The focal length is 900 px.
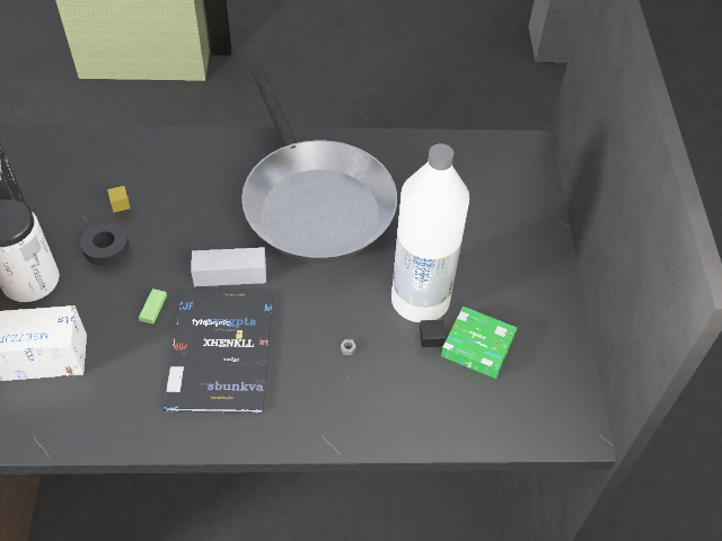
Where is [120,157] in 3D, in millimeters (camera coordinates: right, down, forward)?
(-396, -187, 1488)

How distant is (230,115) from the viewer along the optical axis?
2.770 metres

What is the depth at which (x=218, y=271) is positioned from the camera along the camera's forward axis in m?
1.312

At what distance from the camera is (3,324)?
1201 millimetres

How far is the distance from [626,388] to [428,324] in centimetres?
29.0

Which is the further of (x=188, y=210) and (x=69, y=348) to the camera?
(x=188, y=210)

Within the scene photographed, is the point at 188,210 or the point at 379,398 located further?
the point at 188,210

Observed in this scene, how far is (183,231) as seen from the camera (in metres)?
1.399

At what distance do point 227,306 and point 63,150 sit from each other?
430 millimetres

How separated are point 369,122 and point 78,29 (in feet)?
2.976

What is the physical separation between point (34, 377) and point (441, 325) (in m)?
0.567

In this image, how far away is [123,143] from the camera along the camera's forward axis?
1.506 meters

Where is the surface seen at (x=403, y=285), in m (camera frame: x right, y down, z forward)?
(0.059, 0.021, 1.259)

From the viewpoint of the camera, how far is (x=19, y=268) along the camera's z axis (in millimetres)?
1246

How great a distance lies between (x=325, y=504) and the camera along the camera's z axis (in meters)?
2.040

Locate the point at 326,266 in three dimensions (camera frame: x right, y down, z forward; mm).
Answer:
(-52, -6, 1367)

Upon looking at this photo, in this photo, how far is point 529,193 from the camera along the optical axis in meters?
1.466

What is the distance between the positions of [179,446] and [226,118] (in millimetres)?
1732

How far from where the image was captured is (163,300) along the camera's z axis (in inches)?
51.70

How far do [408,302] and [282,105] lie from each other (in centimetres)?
165.4
